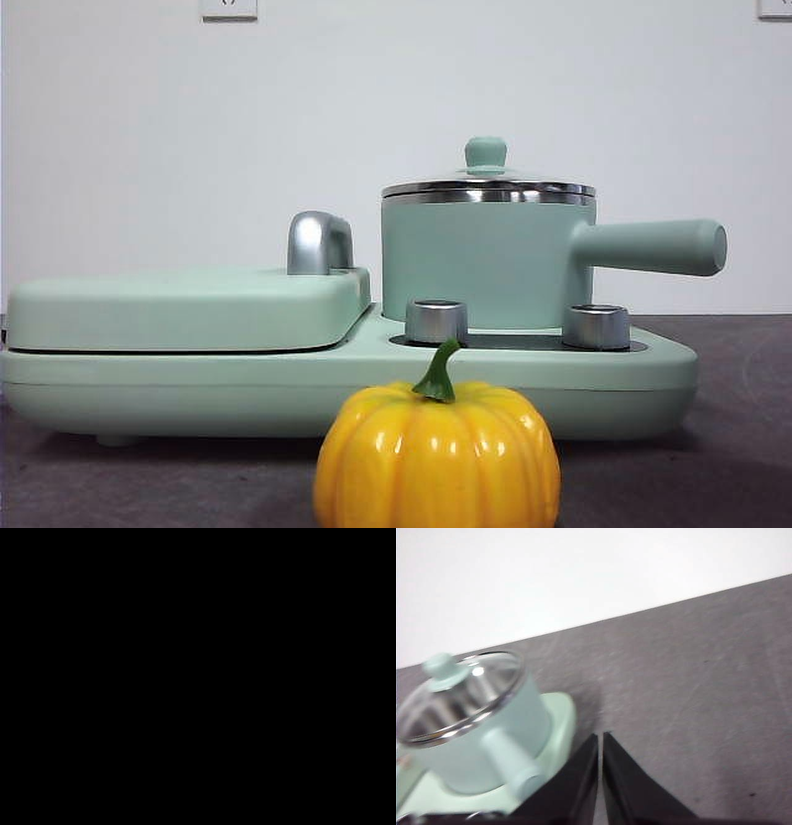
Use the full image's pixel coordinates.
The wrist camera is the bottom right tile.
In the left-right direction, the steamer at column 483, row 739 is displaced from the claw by 11.2 cm left.
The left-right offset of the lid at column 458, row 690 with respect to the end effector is 15.4 cm left.
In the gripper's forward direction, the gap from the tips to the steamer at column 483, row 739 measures 12.6 cm.
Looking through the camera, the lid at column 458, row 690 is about 30.7 cm away.
